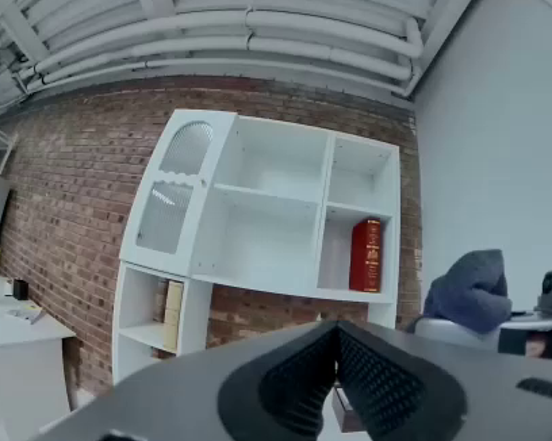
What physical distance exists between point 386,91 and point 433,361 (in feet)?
5.617

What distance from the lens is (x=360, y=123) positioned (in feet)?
3.755

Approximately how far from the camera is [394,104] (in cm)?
117.6

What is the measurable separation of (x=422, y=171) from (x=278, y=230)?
0.940 meters

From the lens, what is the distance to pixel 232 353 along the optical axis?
0.254ft

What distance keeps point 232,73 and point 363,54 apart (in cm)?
90.7

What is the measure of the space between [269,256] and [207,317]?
0.372 m

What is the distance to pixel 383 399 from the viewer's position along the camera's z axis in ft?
0.187

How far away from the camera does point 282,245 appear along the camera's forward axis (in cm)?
92.0

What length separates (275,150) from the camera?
0.987 m

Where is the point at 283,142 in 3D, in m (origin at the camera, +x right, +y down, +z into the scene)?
(0.024, -0.354, 0.913)

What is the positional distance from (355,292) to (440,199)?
27.94 inches

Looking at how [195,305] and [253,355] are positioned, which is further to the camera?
[195,305]

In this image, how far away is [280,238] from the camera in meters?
0.928

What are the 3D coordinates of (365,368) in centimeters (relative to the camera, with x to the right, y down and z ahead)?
(3.5, 6.6, 7.1)

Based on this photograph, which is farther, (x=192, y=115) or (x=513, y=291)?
(x=192, y=115)

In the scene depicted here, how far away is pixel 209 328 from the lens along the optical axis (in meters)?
0.916

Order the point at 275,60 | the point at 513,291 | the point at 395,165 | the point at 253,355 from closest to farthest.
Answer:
1. the point at 253,355
2. the point at 513,291
3. the point at 395,165
4. the point at 275,60

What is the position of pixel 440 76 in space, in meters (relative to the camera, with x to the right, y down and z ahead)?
(0.946, -0.931, 0.835)

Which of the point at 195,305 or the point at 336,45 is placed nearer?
the point at 195,305

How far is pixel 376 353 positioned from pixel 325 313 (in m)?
0.921

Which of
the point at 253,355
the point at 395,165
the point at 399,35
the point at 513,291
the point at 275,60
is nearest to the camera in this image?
the point at 253,355

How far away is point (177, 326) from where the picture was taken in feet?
2.081
